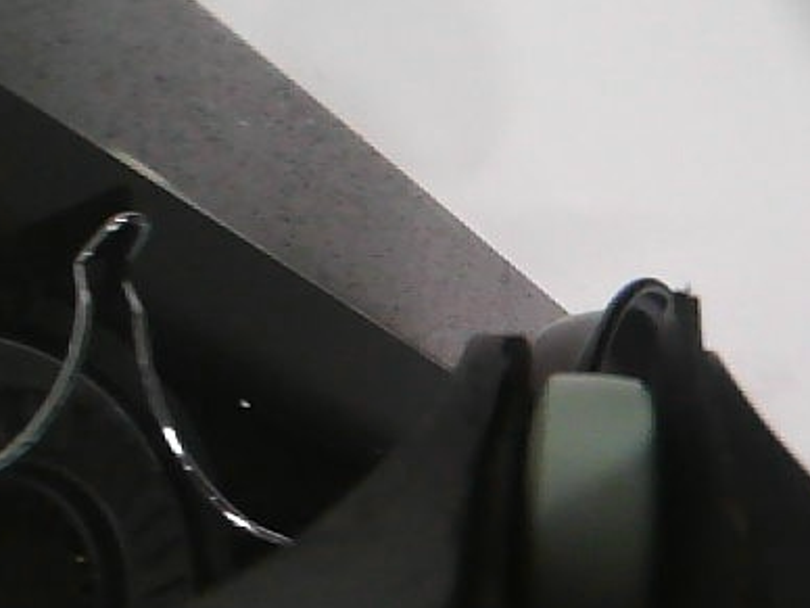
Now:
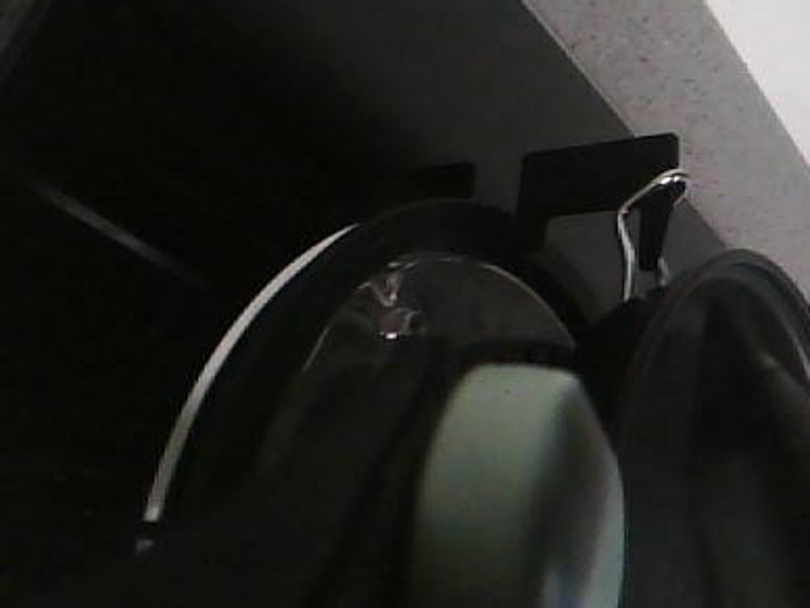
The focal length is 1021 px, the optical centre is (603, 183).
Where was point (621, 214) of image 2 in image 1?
[78, 263]
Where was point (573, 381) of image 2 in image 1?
on the gripper
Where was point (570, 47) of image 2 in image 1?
[107, 135]
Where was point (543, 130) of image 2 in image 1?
[71, 212]
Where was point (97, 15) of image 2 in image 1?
out of view
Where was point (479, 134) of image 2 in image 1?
out of view
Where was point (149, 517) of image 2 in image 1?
out of view
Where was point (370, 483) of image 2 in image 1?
on the gripper
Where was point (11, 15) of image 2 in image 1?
out of view
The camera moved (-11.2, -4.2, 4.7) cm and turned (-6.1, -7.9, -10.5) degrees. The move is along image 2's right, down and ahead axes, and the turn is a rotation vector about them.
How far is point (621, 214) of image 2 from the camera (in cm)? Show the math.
In image 1: (78, 263)
Lens distortion: small
Without the rotation = (78, 263) rotated by (6.1, 7.9, 10.5) degrees = (248, 74)
Parallax in x = 248 − 621 = -373 px
Pixels from centre = 248 − 603 = -355 px
Depth = (focal length × move right − pixels from centre × move ahead) ÷ parallax = (1021 × (-11.2) − (-355) × 4.7) ÷ (-373) = (-11435.2 − (-1668.5)) ÷ (-373) = -9766.7 ÷ (-373) = 26.2 cm
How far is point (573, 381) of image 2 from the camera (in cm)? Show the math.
In image 1: it moves with the camera, so can't triangulate
Estimated depth ≈ 11.2 cm
